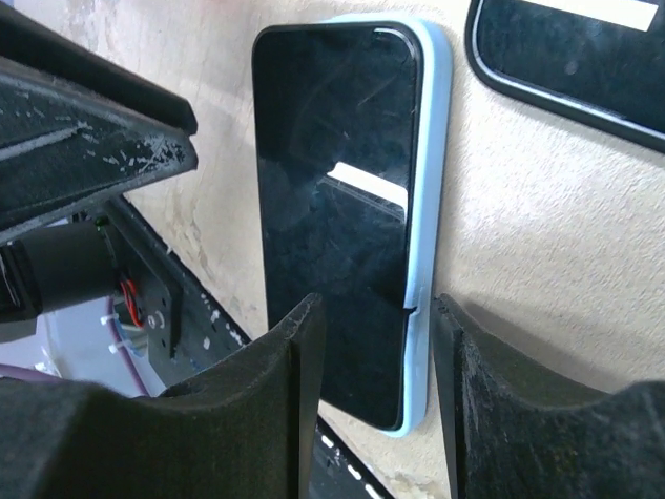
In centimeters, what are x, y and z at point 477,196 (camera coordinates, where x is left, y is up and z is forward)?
(-4.4, 1.6, 13.6)

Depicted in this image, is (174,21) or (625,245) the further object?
(174,21)

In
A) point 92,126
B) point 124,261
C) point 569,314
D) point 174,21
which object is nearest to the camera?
point 569,314

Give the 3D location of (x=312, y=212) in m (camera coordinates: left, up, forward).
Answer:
(0.007, 0.014, 0.174)

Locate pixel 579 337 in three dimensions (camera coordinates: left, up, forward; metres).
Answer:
(-0.070, -0.025, 0.121)

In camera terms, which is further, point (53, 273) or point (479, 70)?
point (53, 273)

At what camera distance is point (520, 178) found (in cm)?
12.4

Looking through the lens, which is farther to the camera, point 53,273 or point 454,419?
point 53,273

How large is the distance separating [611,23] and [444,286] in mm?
90

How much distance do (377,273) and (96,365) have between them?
0.526 m

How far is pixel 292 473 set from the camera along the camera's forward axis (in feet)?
0.309

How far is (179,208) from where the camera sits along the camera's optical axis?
303 mm

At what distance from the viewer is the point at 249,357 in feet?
0.310

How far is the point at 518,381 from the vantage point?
75 millimetres

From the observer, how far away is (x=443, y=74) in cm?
12.8

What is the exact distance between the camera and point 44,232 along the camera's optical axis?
34.7 cm

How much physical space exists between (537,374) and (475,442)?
0.017 m

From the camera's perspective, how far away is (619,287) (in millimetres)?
110

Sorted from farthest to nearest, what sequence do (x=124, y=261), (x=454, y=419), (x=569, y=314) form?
1. (x=124, y=261)
2. (x=569, y=314)
3. (x=454, y=419)

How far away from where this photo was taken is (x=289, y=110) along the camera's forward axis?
16.9 centimetres

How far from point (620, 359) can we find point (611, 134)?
0.061 metres

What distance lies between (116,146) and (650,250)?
0.524 feet

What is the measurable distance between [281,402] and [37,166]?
4.72 inches
